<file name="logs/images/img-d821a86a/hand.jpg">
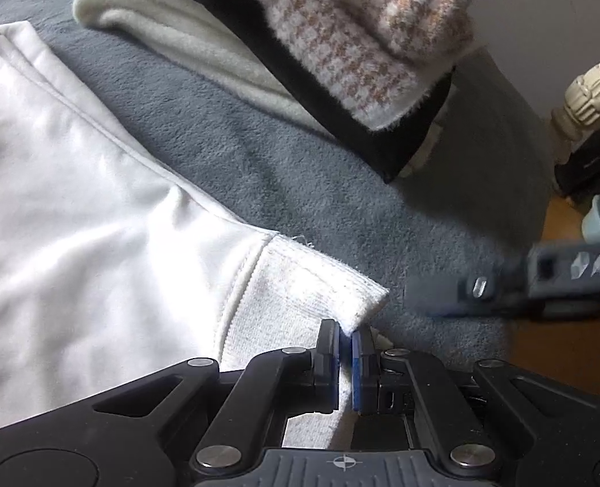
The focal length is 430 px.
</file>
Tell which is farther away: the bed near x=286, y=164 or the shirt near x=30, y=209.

The bed lies farther out.

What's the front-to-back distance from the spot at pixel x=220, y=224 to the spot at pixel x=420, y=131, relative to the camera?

About 9.1 cm further away.

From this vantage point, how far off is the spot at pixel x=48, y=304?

18.6 cm, roughly.

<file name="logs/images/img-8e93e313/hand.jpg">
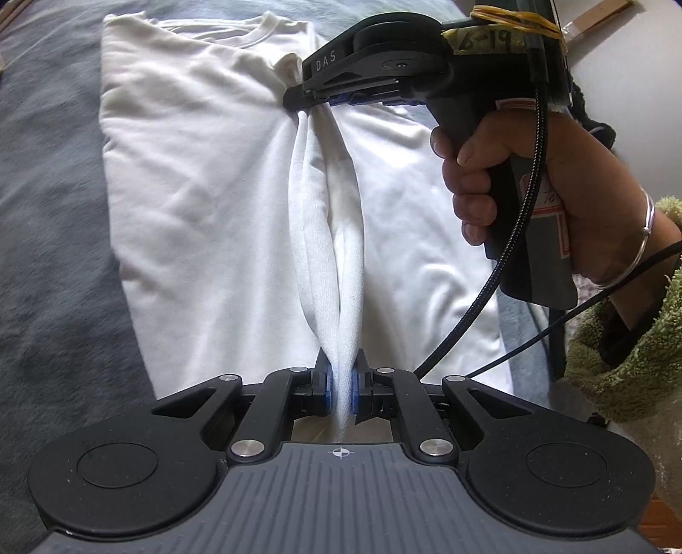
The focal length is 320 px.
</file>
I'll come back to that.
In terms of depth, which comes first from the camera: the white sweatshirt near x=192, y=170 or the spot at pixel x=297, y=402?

Closer: the spot at pixel x=297, y=402

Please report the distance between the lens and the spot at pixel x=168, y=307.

Roughly 18.1 cm from the viewpoint.

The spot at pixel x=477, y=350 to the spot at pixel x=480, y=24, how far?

approx 28.6 cm

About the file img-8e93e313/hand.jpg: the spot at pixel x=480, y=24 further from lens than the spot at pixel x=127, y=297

No.

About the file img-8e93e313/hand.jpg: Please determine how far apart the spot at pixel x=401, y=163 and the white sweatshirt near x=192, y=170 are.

I get 21.0 cm.

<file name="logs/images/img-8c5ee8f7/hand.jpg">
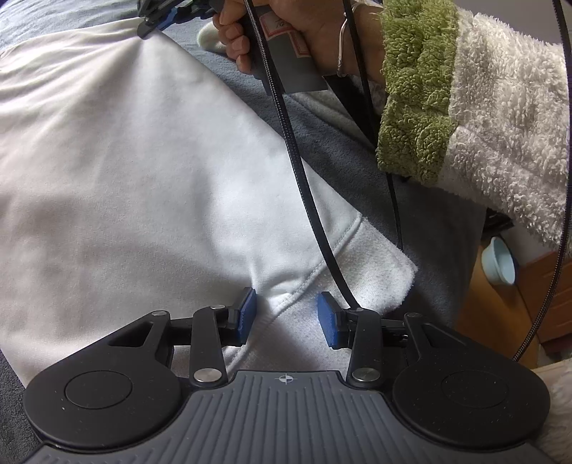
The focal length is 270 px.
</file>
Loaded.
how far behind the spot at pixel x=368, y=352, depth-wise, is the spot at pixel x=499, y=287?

That's about 114.3 cm.

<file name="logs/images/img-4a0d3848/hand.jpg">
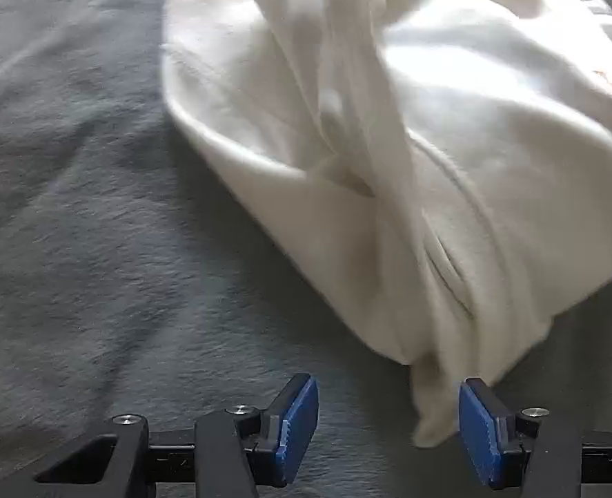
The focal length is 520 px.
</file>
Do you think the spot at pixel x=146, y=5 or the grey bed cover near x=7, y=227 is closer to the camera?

The closer one is the grey bed cover near x=7, y=227.

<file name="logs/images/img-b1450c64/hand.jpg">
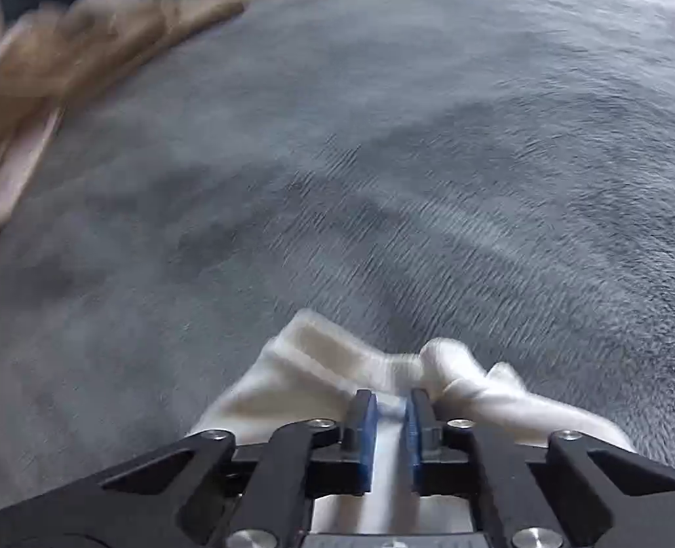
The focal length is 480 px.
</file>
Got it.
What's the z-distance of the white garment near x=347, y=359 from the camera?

Roughly 15.0 cm.

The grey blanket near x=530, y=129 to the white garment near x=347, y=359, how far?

Roughly 14.9 cm.

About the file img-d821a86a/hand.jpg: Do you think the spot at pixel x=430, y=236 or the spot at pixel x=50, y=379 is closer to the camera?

the spot at pixel x=50, y=379

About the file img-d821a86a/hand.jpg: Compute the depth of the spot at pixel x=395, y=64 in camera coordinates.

Somewhere near 25.8 cm.

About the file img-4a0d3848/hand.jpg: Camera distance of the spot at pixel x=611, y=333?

About 22.7 cm from the camera.

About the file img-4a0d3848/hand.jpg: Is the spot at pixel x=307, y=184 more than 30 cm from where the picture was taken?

No.

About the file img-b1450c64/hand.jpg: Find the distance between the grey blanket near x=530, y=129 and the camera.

I'd say 21.8 cm.

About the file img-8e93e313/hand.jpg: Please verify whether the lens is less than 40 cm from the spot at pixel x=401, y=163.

Yes.

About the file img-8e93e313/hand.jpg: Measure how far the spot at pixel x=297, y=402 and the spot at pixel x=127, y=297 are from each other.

Close to 14.5 cm.

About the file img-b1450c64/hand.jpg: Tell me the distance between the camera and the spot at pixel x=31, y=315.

Roughly 22.8 cm.

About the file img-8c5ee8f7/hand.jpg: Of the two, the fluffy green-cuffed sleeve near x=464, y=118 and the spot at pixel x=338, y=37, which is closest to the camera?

Pretty sure it's the fluffy green-cuffed sleeve near x=464, y=118.

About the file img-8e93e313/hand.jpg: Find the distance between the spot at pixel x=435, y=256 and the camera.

Looks like 30.5 cm.

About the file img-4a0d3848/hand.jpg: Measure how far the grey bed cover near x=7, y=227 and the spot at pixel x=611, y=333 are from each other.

My estimate is 31.8 cm.

